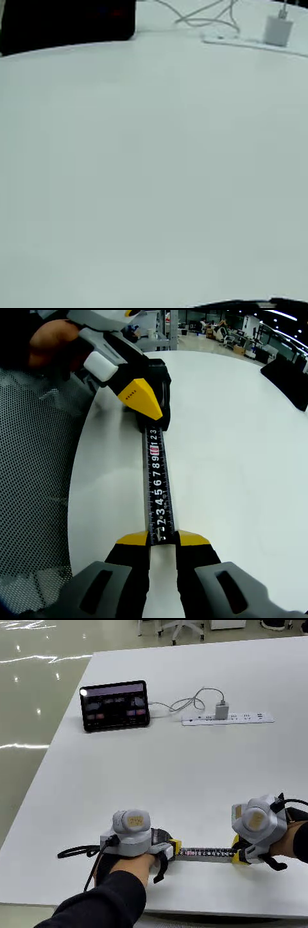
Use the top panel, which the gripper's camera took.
depth reading for the spot at pixel [270, 42] (inches)	18.9
the spot at pixel [160, 132] range from camera (inches)	10.4
distance the spot at pixel [9, 106] to the spot at pixel [160, 132] (inches)	7.0
further back: the spot at pixel [9, 106] or the spot at pixel [75, 71]	spot at pixel [75, 71]
the spot at pixel [27, 87] distance from viewpoint (inches)	13.2
the spot at pixel [120, 65] or the spot at pixel [110, 246] farther away	spot at pixel [120, 65]
est. distance the spot at pixel [27, 87] to the spot at pixel [75, 71] (inches)	2.6
the spot at pixel [120, 65] distance from the spot at pixel [270, 42] (inches)	11.0
